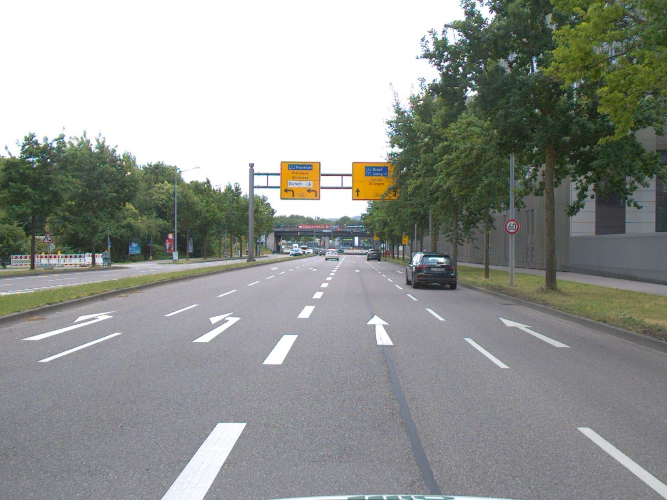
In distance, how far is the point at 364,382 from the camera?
298 inches

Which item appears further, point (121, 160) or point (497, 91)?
point (121, 160)

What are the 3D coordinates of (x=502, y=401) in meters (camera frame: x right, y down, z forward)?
(1.71, 1.47, 6.77)

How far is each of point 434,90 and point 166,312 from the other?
10522mm

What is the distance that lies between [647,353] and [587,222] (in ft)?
106

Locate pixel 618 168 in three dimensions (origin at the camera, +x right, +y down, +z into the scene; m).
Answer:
(9.87, -2.70, 22.86)

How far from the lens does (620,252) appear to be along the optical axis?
107 feet

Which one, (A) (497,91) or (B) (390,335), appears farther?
(A) (497,91)

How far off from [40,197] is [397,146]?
23.5 m

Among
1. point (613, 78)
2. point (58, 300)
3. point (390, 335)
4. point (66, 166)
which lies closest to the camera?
point (390, 335)

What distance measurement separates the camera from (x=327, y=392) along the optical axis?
23.4 ft

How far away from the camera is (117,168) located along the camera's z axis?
53.0 metres

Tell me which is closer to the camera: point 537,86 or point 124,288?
point 537,86

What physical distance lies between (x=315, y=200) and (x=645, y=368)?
4666 centimetres

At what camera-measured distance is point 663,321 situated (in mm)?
13128

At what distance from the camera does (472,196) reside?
33695mm

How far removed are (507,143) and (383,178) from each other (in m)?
30.6

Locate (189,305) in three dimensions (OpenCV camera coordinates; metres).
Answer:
(-3.69, 1.35, 17.52)

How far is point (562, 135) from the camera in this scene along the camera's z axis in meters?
20.4

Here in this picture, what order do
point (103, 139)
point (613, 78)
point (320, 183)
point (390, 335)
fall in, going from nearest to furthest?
point (390, 335), point (613, 78), point (103, 139), point (320, 183)

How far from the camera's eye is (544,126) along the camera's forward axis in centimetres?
2020

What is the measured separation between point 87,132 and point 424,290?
122 feet

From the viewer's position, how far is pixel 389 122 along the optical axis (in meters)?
50.1
